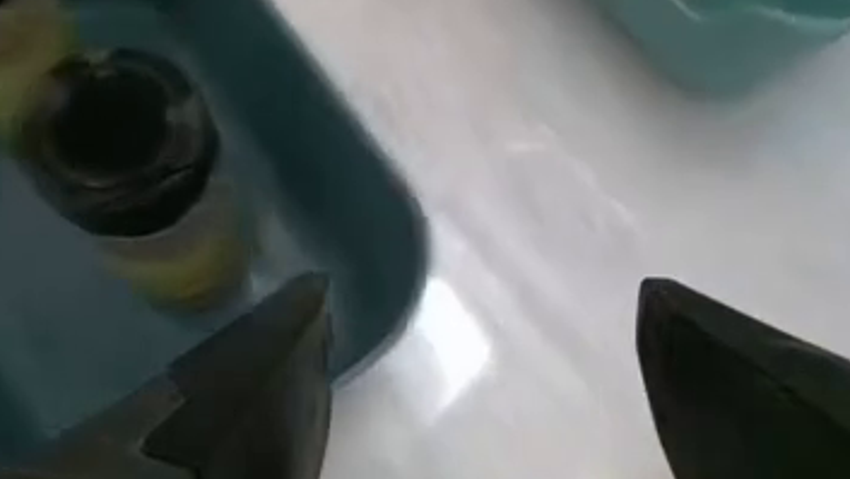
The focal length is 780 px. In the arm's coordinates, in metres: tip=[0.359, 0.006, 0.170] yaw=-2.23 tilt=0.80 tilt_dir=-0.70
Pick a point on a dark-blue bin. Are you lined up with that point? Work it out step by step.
Dark-blue bin: at (359, 251)
Where the gripper would land if lowered vertically: (426, 442)
Offset right in the image ≈ -0.024 m
Offset up in the image ≈ 0.061 m
Image right, in the arm's axes = (cos(yaw), sin(yaw)) = (cos(-2.23), sin(-2.23)) = (-0.612, -0.790)
Image up, in the arm's axes = (-sin(yaw), cos(yaw)) = (0.790, -0.612)
Move = offset right × image right + offset up × image up = -0.024 × (-0.612, -0.790) + 0.061 × (0.790, -0.612) = (0.063, -0.018) m
Goal = tip + move = (0.359, 0.006) + (0.063, -0.018) = (0.422, -0.012) m
Length of the move = √(0.063² + (-0.018)²) = 0.066 m
Lined up (within 0.02 m)? 0.066 ≥ 0.02, so no
